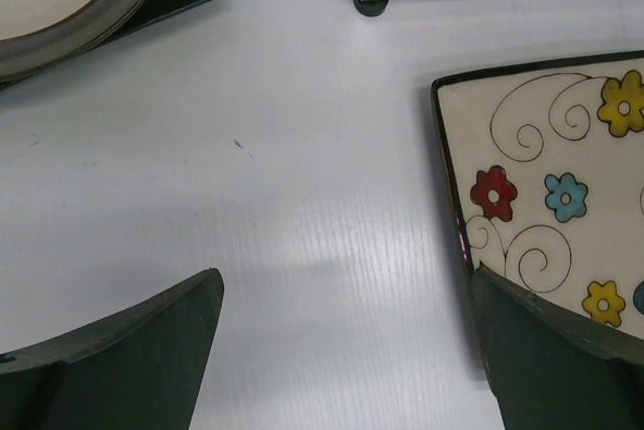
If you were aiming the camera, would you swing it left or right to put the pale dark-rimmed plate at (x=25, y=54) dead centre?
left
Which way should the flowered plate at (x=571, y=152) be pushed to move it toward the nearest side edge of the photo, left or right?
right
